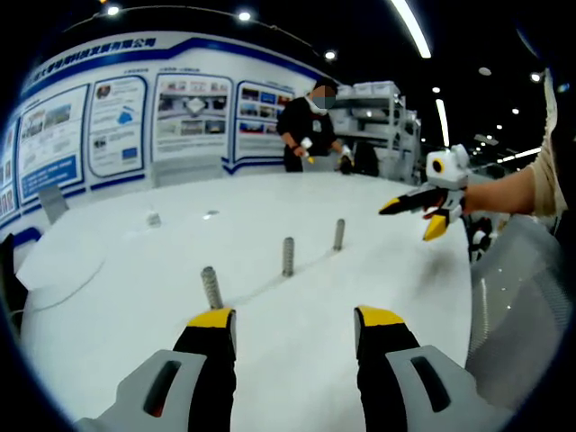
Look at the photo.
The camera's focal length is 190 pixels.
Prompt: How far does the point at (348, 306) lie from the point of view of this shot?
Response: That's 21.1 cm.

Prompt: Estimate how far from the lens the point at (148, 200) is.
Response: 58.3 cm, roughly.

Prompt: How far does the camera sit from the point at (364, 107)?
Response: I'd estimate 244.9 cm.

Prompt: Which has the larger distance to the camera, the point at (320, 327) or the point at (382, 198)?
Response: The point at (382, 198), I'd say.

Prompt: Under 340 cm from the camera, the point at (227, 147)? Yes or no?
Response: yes

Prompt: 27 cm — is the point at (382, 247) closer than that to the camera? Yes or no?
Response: no

